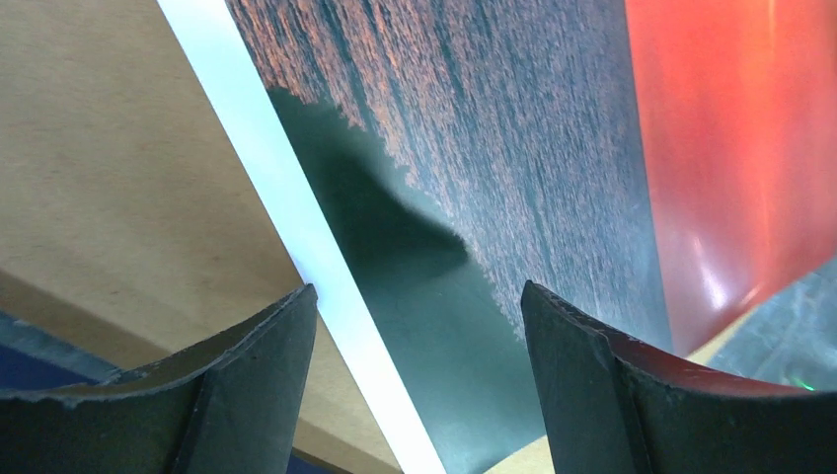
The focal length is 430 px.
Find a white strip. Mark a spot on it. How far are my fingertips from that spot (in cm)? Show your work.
Where the fingertips would meet: pixel (419, 291), depth ~ 14.9 cm
White strip: pixel (201, 22), depth ~ 11.8 cm
Forward = object depth - fingertip depth = 11.8 - 14.9 = -3.1 cm
Right of the fingertips ~ -6.0 cm
Down from the fingertips ~ -7.9 cm
Distance = sqrt(forward**2 + right**2 + down**2) = sqrt((-3.1)**2 + (-6.0)**2 + (-7.9)**2) = 10.4 cm
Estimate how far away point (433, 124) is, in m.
0.15
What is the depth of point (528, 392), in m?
0.20
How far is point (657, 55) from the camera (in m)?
0.17
